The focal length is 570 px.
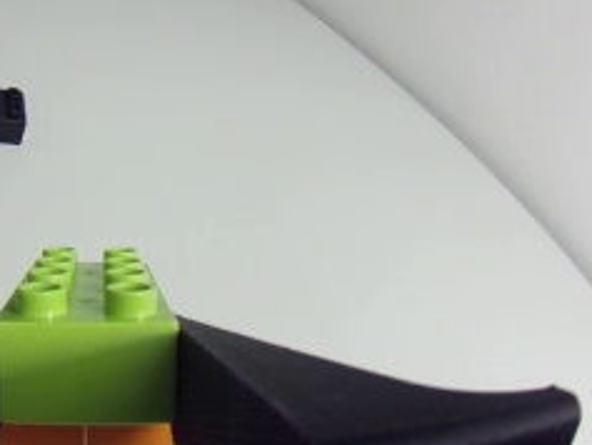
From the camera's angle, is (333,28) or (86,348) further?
(333,28)

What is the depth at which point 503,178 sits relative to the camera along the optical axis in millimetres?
703

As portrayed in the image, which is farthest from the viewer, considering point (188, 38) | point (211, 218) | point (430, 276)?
point (188, 38)

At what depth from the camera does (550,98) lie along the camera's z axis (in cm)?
63.5

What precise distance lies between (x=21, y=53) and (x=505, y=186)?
58.6cm

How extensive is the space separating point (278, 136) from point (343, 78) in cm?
19.7

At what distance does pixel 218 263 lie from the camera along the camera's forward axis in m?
0.34

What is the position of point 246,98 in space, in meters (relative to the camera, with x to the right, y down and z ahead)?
(-0.042, -0.107, 0.490)

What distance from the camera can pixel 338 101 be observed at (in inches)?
22.99

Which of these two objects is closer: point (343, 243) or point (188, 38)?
point (343, 243)

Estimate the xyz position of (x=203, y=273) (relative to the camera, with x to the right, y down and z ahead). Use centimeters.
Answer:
(-5.3, 2.9, 32.5)

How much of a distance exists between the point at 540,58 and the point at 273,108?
36.0 cm

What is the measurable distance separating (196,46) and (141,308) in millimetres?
458

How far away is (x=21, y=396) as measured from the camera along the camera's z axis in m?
0.09

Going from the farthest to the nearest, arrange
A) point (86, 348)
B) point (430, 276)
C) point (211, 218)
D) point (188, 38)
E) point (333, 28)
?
1. point (333, 28)
2. point (188, 38)
3. point (430, 276)
4. point (211, 218)
5. point (86, 348)

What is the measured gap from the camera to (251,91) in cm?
50.4

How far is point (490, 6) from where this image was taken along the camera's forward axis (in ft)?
2.09

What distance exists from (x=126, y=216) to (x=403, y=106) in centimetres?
44.1

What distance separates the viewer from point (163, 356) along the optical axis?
0.312ft

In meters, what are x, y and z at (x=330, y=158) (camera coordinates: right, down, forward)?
(0.031, -0.053, 0.491)

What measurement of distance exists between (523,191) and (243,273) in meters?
0.48

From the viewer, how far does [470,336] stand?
1.413 ft

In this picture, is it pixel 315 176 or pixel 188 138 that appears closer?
pixel 188 138
